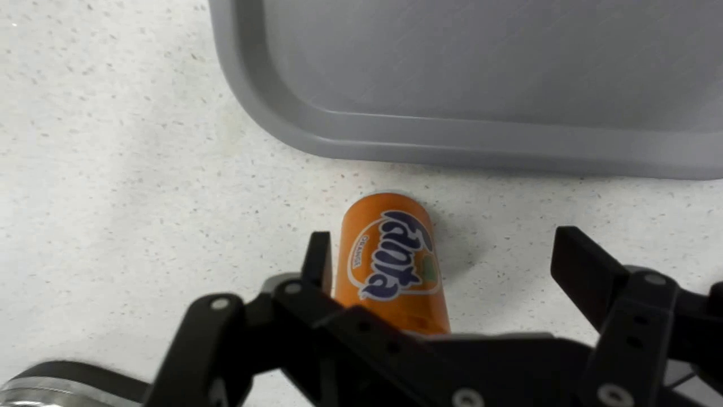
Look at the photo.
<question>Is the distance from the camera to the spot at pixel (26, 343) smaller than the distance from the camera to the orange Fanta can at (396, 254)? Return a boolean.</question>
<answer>false</answer>
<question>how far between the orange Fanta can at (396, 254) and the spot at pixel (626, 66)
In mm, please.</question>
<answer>It's about 146 millimeters.</answer>
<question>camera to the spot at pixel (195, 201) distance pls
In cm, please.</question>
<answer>26.1 centimeters from the camera.</answer>
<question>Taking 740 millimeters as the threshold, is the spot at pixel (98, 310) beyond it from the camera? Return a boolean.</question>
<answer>false</answer>
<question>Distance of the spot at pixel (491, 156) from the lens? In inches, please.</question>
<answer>The spot at pixel (491, 156) sits about 8.5 inches away.</answer>
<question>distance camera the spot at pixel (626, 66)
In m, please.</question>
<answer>Around 0.203 meters.</answer>
